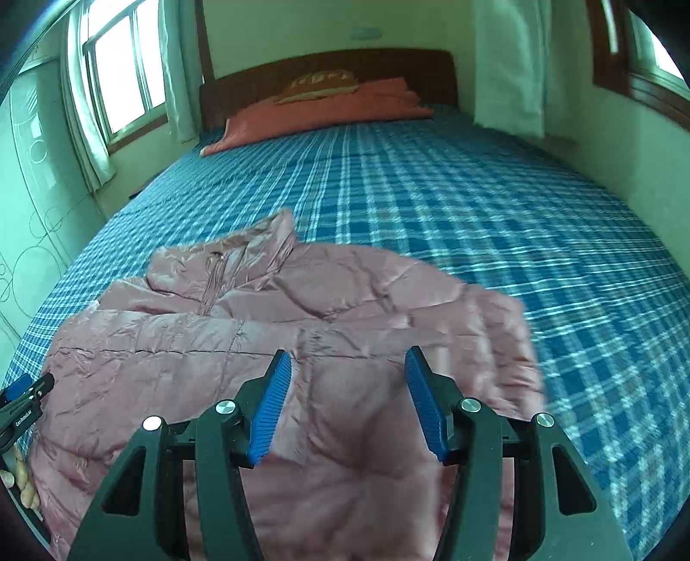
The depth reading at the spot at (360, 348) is 6 inches.
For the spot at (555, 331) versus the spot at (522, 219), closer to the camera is the spot at (555, 331).
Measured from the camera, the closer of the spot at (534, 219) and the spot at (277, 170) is the spot at (534, 219).
